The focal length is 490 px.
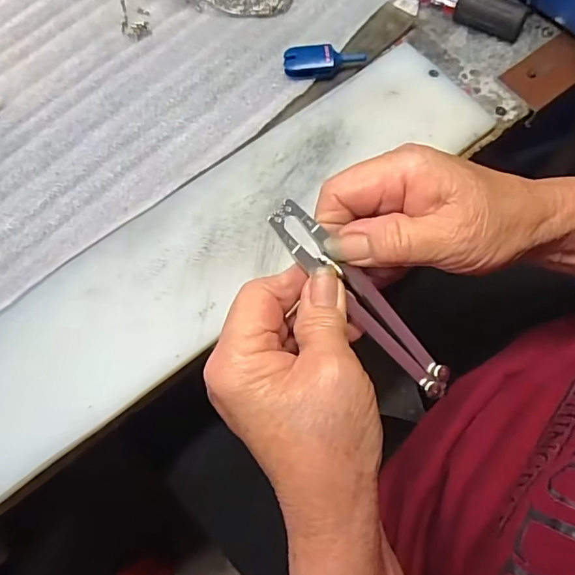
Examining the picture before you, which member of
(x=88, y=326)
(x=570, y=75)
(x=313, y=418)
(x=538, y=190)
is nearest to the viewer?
(x=313, y=418)

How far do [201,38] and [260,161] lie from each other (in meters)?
0.125

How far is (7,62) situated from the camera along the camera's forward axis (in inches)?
13.97

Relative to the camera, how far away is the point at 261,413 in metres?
0.178

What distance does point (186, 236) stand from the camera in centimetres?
29.8

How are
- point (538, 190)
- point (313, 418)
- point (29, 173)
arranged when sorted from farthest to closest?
point (29, 173) → point (538, 190) → point (313, 418)

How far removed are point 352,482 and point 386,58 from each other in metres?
0.299

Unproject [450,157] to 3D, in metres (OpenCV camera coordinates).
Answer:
(0.068, -0.054, 0.205)

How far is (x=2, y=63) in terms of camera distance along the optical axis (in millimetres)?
354

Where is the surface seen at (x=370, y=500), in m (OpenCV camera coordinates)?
(0.030, 0.076, 0.175)

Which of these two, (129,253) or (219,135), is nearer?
(129,253)

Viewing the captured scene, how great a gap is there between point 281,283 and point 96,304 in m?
0.132

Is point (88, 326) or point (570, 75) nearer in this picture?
point (88, 326)

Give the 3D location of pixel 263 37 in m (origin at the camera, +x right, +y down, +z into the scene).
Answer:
(-0.018, -0.187, 0.367)

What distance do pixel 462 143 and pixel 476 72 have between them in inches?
2.85

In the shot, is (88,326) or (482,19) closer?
(88,326)

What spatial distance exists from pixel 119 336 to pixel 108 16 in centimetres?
25.6

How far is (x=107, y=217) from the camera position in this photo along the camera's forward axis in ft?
1.011

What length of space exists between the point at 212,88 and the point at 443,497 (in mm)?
300

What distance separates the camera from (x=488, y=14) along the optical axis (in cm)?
36.0

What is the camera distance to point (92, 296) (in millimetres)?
284

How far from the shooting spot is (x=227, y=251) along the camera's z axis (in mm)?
295

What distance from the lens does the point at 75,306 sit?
0.281 meters
